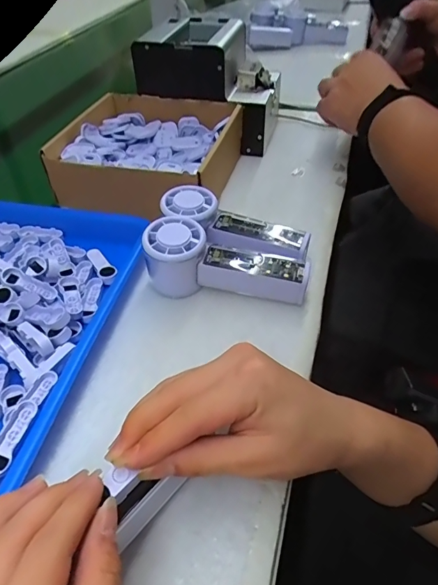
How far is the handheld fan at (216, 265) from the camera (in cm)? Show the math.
Edge pixels: (144, 255), (310, 265)
Actual size ≈ 15.7 cm
Size in the image = √((310 - 144)² + (265 - 255)²) = 166 px
Focal length ≈ 420 px
Distance from the camera = focal length × actual size / size in the image = 420 × 15.7 / 166 = 39.7 cm
